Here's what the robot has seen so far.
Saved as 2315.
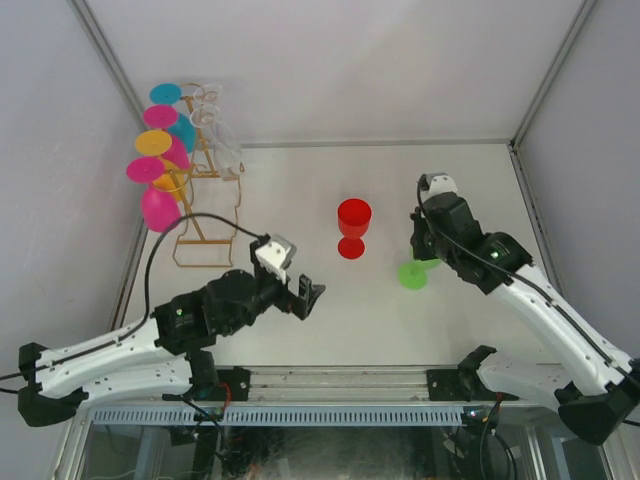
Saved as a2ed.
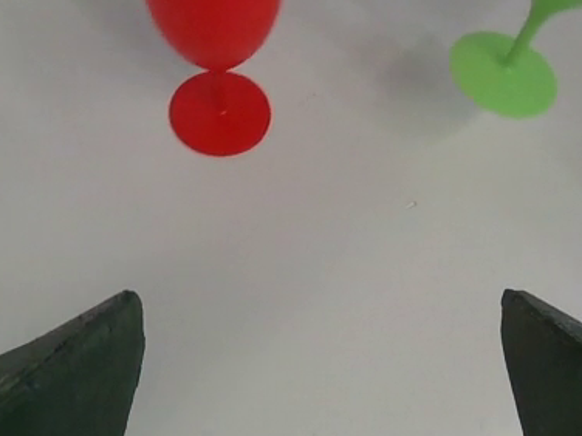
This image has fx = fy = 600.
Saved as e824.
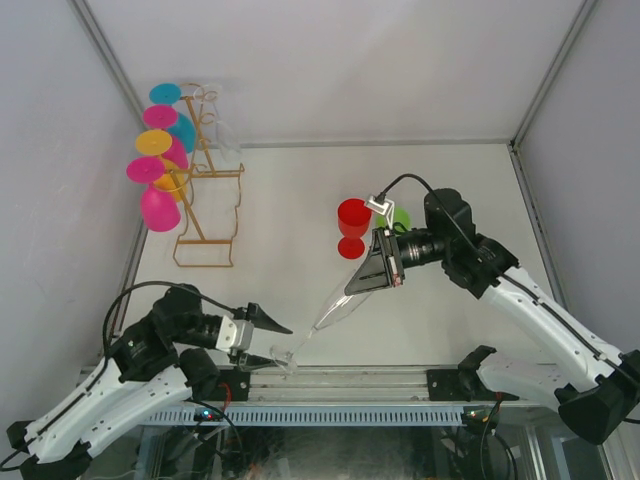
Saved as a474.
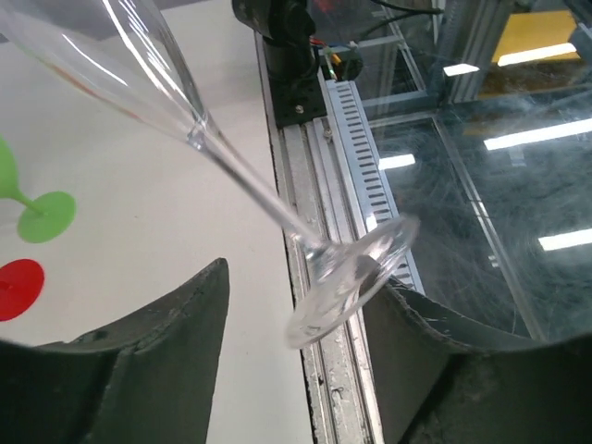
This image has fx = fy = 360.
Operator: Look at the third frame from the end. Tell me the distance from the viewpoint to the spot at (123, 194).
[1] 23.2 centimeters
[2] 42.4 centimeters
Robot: [2] 42.4 centimeters
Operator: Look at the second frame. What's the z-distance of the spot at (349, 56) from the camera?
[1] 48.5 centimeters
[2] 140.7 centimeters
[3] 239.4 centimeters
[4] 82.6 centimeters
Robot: [1] 48.5 centimeters
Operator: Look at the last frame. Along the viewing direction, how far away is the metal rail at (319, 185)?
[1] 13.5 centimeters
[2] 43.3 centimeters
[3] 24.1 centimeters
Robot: [2] 43.3 centimeters
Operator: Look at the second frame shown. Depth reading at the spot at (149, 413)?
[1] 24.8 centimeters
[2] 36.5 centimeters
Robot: [2] 36.5 centimeters
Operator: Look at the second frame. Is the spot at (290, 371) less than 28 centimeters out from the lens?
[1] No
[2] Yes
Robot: [1] No
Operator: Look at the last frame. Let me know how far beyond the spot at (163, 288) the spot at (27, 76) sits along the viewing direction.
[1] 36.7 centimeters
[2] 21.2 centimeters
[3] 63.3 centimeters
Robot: [2] 21.2 centimeters
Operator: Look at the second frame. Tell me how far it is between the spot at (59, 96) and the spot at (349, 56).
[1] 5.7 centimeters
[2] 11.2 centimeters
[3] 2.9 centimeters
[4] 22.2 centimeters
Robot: [4] 22.2 centimeters
